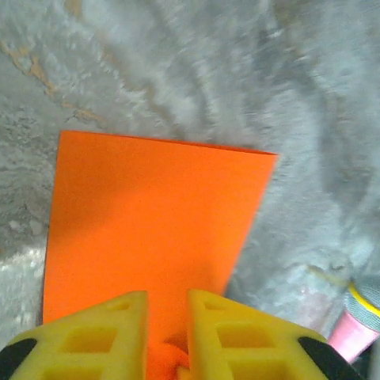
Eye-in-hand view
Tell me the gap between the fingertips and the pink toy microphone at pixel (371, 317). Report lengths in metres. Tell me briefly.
0.297 m.
